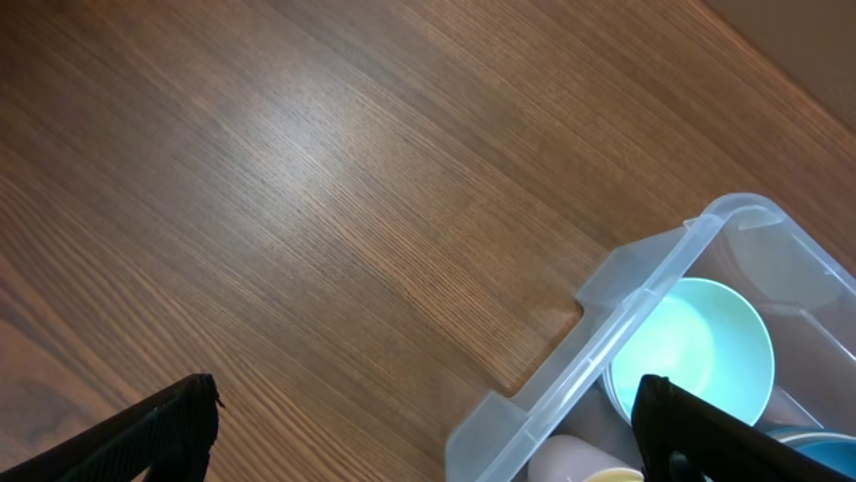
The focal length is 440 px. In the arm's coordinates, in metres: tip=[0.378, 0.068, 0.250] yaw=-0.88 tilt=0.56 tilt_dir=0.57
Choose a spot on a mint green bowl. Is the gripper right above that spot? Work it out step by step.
Mint green bowl: at (700, 343)
Spot straight below the gripper: (402, 313)
Error right in the image: about 0.236 m
Error up in the image: about -0.022 m
Image right, in the arm's axes = (cos(yaw), sin(yaw)) = (cos(-0.88), sin(-0.88)) = (0.637, -0.771)
Image up, in the arm's axes = (-sin(yaw), cos(yaw)) = (0.771, 0.637)
Move = error right * image right + error up * image up = 0.236 * (0.637, -0.771) + (-0.022) * (0.771, 0.637) = (0.133, -0.196) m
New position = tip + move = (0.378, 0.068) + (0.133, -0.196) = (0.511, -0.128) m
Distance to move = sqrt(0.133^2 + (-0.196)^2) = 0.237 m
Lined up (within 0.02 m)? 0.237 >= 0.02, so no
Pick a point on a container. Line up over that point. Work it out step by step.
Container: at (741, 247)
Spot straight below the gripper: (402, 313)
Error right in the image: about 0.214 m
Error up in the image: about 0.048 m
Image right, in the arm's axes = (cos(yaw), sin(yaw)) = (cos(-0.88), sin(-0.88)) = (0.637, -0.771)
Image up, in the arm's axes = (-sin(yaw), cos(yaw)) = (0.771, 0.637)
Move = error right * image right + error up * image up = 0.214 * (0.637, -0.771) + 0.048 * (0.771, 0.637) = (0.173, -0.134) m
New position = tip + move = (0.378, 0.068) + (0.173, -0.134) = (0.551, -0.066) m
Distance to move = sqrt(0.173^2 + (-0.134)^2) = 0.219 m
Lined up to begin with (within 0.02 m)? 0.219 >= 0.02, so no
